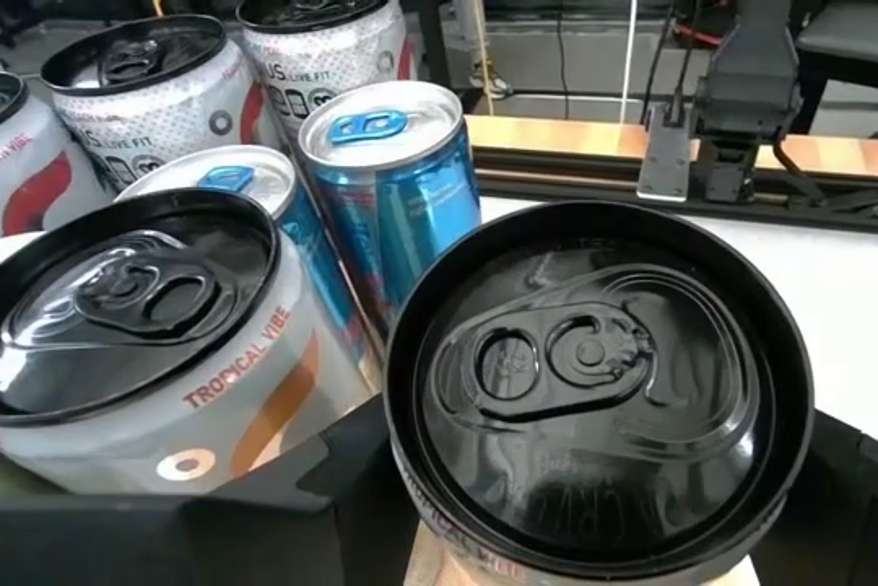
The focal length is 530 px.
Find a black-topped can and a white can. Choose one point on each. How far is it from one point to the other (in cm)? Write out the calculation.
Black-topped can: at (600, 376), depth ≈ 7.9 cm
White can: at (47, 188), depth ≈ 15.0 cm
Difference across the image ≈ 15.3 cm
Depth difference = 15.0 - 7.9 = 7.1 cm
Total distance = √(difference across the image² + depth difference²) = √(15.3² + 7.1²) = 16.9 cm
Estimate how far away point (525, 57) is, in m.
2.657
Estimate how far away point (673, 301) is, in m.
0.085
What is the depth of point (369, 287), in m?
0.189
